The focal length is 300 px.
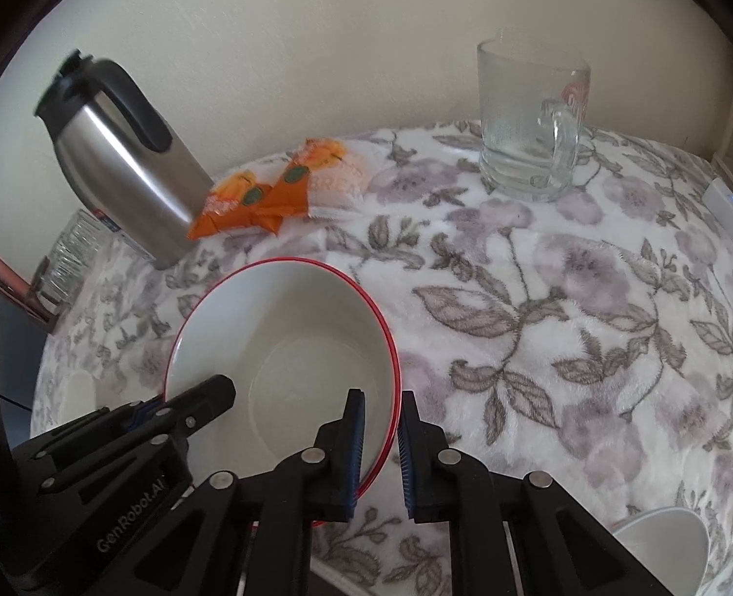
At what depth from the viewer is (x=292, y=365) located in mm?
168

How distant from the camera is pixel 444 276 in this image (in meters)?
0.185

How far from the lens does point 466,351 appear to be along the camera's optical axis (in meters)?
0.162

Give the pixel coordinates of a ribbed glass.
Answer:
(73, 248)

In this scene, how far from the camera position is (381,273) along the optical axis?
0.644 ft

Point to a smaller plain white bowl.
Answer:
(663, 546)

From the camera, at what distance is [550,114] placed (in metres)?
0.130

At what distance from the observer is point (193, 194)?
0.272 metres

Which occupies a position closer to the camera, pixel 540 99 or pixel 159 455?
pixel 159 455

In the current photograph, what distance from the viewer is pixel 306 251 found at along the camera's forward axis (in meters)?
0.227

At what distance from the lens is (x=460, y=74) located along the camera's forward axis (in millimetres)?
257

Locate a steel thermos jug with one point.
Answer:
(127, 170)

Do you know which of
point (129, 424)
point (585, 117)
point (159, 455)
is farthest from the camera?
point (585, 117)

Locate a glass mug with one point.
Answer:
[526, 127]

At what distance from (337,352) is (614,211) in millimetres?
243

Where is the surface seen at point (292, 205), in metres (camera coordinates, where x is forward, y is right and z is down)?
(0.228, -0.059, -0.075)

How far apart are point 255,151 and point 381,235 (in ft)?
0.918

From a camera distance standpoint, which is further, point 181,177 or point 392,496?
point 181,177

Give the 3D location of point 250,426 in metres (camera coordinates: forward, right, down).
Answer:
(0.153, -0.068, 0.073)

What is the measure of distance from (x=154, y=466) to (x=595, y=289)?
0.240 m

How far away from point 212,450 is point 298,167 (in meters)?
0.215
